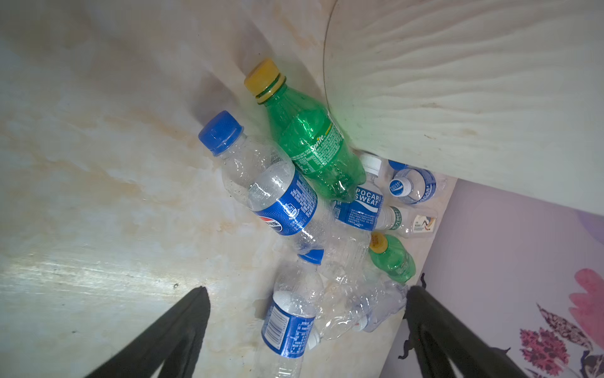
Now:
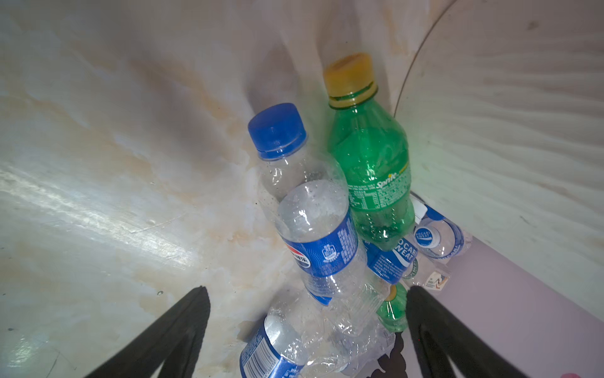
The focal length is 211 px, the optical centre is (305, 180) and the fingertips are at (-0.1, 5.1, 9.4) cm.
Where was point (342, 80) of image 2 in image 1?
[257, 81]
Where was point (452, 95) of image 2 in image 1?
[353, 64]
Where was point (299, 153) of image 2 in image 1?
[241, 143]
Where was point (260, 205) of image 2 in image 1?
[233, 196]
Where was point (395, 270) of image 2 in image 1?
[366, 217]
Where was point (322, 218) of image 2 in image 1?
[273, 184]
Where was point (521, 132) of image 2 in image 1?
[398, 73]
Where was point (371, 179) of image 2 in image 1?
[305, 146]
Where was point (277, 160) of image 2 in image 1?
[224, 152]
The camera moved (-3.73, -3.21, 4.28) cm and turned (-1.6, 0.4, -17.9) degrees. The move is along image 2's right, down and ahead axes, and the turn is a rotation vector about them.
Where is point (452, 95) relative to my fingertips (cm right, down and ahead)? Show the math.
In image 1: (353, 64)
Lens distortion: small
Without the rotation = (353, 64) rotated by (1.6, -0.4, 17.9) degrees = (387, 77)
Disparity in x = 387 − 452 = -65 px
Pixels from centre = 387 − 305 = 82 px
Depth = (focal length × move right − pixels from centre × move ahead) ÷ disparity = (211 × (-3.73) − 82 × 4.28) ÷ (-65) = (-787.03 − 350.96) ÷ (-65) = -1137.99 ÷ (-65) = 17.5 cm
Right of the camera ≈ 12.2 cm
Down from the camera ≈ -6.5 cm
Offset = (right, down, depth) − fingertips = (12.2, -6.5, 17.5) − (-0.1, 5.1, 9.4) = (12.3, -11.6, 8.1) cm
Would the fingertips close on that exact spot? no
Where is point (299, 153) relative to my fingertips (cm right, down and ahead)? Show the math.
In image 1: (241, 143)
Lens distortion: small
Without the rotation = (241, 143) rotated by (1.6, -0.4, 17.9) degrees = (255, 119)
Disparity in x = 255 − 299 = -44 px
Pixels from centre = 255 − 305 = -50 px
Depth = (focal length × move right − pixels from centre × move ahead) ÷ disparity = (211 × (-3.73) − (-50) × 4.28) ÷ (-44) = (-787.03 − (-214)) ÷ (-44) = -573.03 ÷ (-44) = 13.0 cm
Right of the camera ≈ -0.4 cm
Down from the camera ≈ -1.5 cm
Offset = (right, down, depth) − fingertips = (-0.4, -1.5, 13.0) − (-0.1, 5.1, 9.4) = (-0.3, -6.6, 3.6) cm
Would the fingertips close on that exact spot? no
